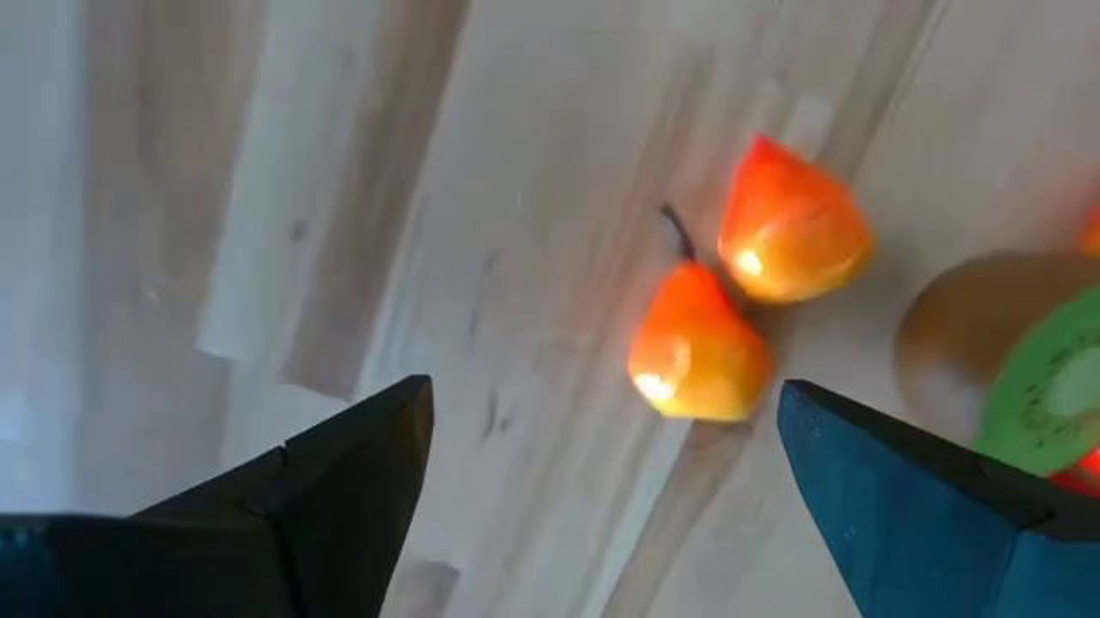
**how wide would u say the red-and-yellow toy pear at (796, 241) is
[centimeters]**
About 3.0 centimeters

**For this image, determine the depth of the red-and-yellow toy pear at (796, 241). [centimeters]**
About 10.9 centimeters

